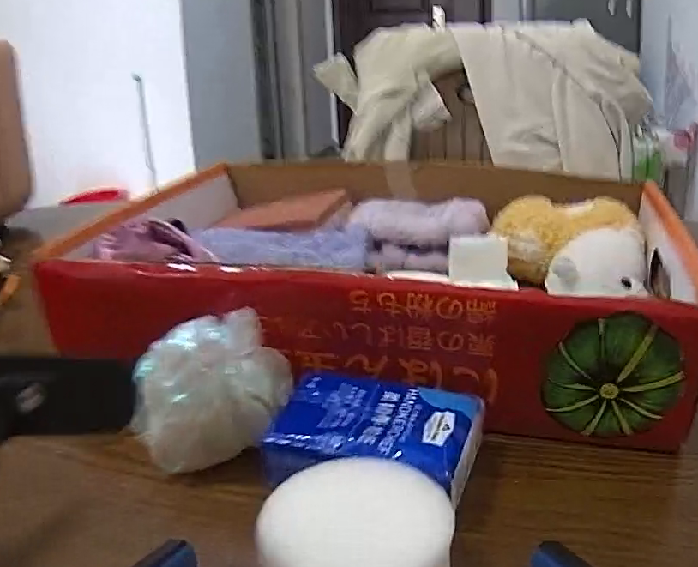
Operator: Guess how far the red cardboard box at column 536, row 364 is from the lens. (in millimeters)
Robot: 244 millimeters.
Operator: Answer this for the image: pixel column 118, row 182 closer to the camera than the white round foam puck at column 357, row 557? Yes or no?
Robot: No.
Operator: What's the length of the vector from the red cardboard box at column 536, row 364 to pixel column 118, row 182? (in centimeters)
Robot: 305.1 centimeters.
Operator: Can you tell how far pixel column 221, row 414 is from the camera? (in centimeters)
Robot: 23.5 centimeters.
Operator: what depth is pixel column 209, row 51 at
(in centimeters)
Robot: 292.6 centimeters.
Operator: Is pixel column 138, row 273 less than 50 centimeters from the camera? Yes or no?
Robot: Yes.
